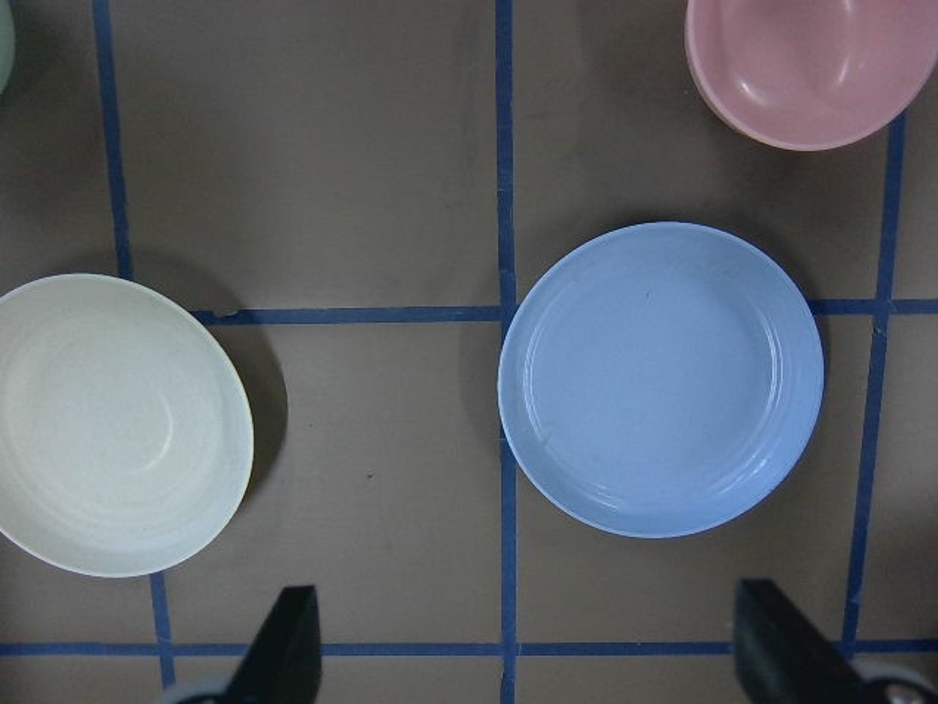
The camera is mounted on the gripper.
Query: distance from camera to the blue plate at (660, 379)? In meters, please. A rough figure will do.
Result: 0.44 meters
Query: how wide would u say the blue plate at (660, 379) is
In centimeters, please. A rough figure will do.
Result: 20 centimeters
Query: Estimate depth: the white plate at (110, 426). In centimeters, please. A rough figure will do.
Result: 45 centimeters
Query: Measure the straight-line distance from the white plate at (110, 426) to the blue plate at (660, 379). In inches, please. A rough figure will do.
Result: 14 inches
